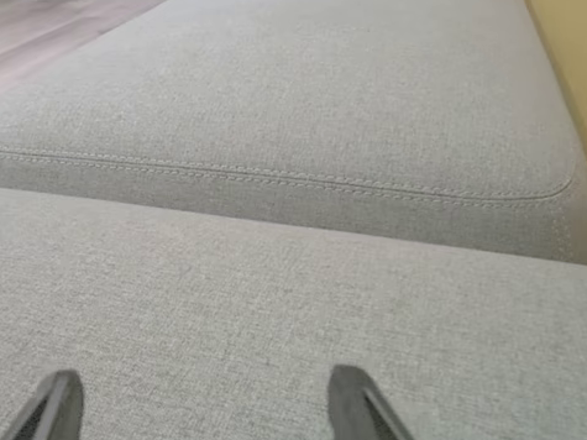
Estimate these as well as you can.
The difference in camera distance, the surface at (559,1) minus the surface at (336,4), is 12.9 centimetres.
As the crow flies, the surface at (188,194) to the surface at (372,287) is 24.7 centimetres.
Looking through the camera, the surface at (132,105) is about 52.7 centimetres away.
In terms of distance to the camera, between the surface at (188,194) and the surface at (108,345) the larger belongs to the surface at (188,194).
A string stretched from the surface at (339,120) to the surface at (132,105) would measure 17.3 centimetres.
